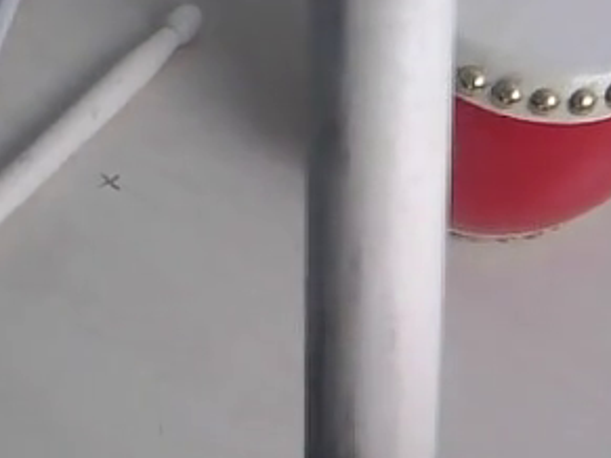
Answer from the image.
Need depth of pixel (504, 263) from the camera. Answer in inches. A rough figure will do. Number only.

16

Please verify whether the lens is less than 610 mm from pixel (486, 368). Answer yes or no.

yes

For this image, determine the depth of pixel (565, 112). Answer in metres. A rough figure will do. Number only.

0.33

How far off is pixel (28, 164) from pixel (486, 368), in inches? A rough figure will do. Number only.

8

